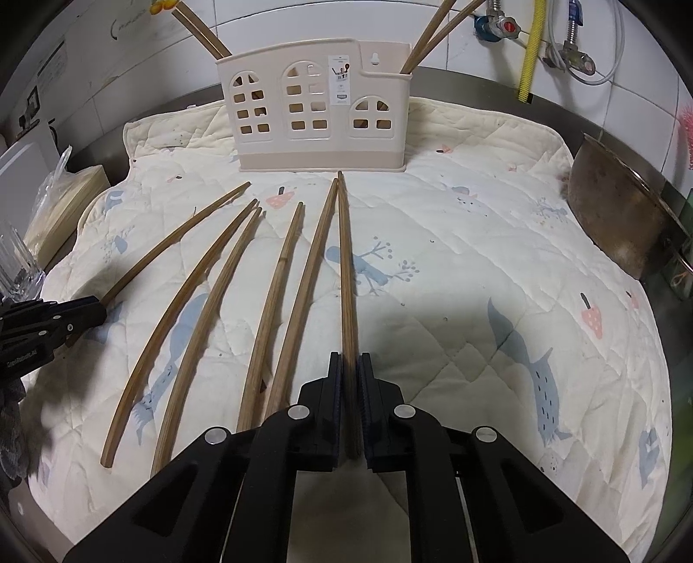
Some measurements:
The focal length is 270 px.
<question>Does the beige plastic holder at (320, 156) lie beyond 570 millimeters of the camera?</question>
<answer>No.</answer>
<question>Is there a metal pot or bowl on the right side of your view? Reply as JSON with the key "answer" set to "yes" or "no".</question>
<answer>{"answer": "yes"}</answer>
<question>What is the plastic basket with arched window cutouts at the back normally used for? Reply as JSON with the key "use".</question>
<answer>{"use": "holding chopsticks and other utensils"}</answer>
<question>State how much farther from the camera the steel counter at (499, 93) is than the spot at pixel (551, 271).</question>
<answer>89 millimeters.</answer>
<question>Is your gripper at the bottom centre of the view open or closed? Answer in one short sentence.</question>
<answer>It is almost closed, with its jaws close together around a chopstick.</answer>
